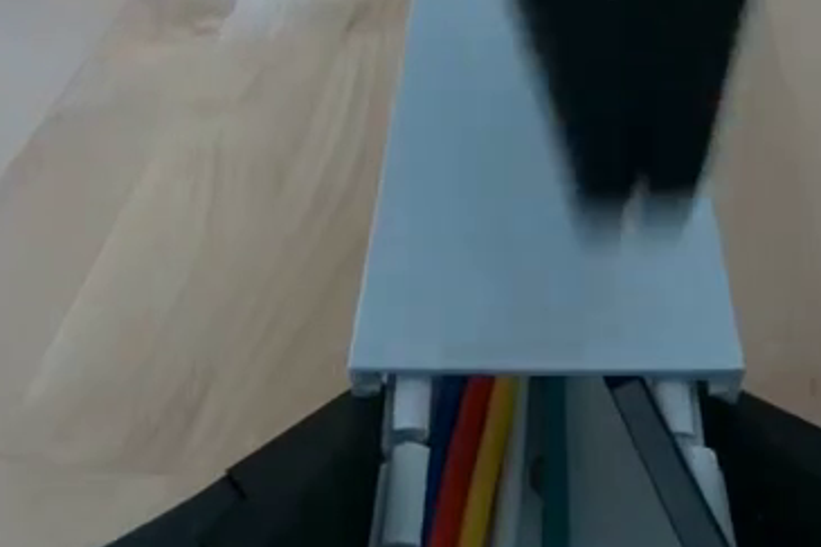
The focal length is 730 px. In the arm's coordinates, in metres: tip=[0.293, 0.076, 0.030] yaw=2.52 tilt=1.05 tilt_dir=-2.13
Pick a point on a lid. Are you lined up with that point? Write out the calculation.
Lid: pixel (543, 212)
Going straight down, the gripper lands at: (549, 413)
Gap right in the picture ~ 0.001 m
Gap up in the picture ~ 0.022 m
Picture right, in the arm's axes = (cos(yaw), sin(yaw)) = (cos(2.52), sin(2.52)) = (-0.813, 0.582)
Picture up, in the arm's axes = (-sin(yaw), cos(yaw)) = (-0.582, -0.813)
Move = gap right * picture right + gap up * picture up = 0.001 * (-0.813, 0.582) + 0.022 * (-0.582, -0.813) = (-0.014, -0.017) m
Goal = tip + move = (0.293, 0.076) + (-0.014, -0.017) = (0.279, 0.059) m
Distance to move = sqrt((-0.014)**2 + (-0.017)**2) = 0.022 m
Lined up (within 0.02 m)? 0.022 >= 0.02, so no
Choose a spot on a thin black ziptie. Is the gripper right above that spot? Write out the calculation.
Thin black ziptie: pixel (693, 516)
Going straight down, the gripper lands at: (549, 413)
Gap right in the picture ~ 0.017 m
Gap up in the picture ~ -0.021 m
Picture right, in the arm's axes = (cos(yaw), sin(yaw)) = (cos(2.52), sin(2.52)) = (-0.813, 0.582)
Picture up, in the arm's axes = (-sin(yaw), cos(yaw)) = (-0.582, -0.813)
Move = gap right * picture right + gap up * picture up = 0.017 * (-0.813, 0.582) + (-0.021) * (-0.582, -0.813) = (-0.002, 0.027) m
Goal = tip + move = (0.293, 0.076) + (-0.002, 0.027) = (0.291, 0.103) m
Distance to move = sqrt((-0.002)**2 + 0.027**2) = 0.027 m
Lined up (within 0.02 m)? 0.027 >= 0.02, so no
